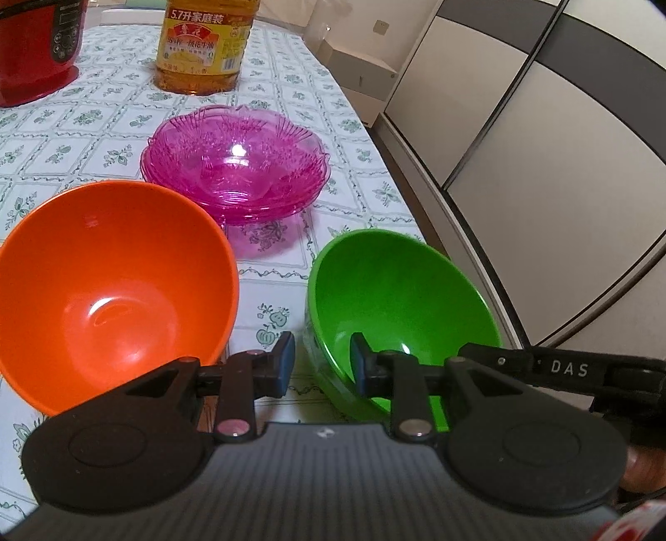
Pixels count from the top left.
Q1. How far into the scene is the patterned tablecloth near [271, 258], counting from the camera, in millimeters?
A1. Depth: 273 mm.

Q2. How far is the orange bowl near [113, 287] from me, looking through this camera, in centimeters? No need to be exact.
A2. I'd say 18 cm.

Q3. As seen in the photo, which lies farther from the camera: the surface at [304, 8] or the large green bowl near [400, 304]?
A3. The surface at [304, 8], by depth.

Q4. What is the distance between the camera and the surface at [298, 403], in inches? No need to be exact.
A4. I'd say 8 in.

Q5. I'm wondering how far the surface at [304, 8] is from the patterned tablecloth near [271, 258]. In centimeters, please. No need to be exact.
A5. They're about 174 cm apart.

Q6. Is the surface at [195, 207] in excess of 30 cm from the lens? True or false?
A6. False.

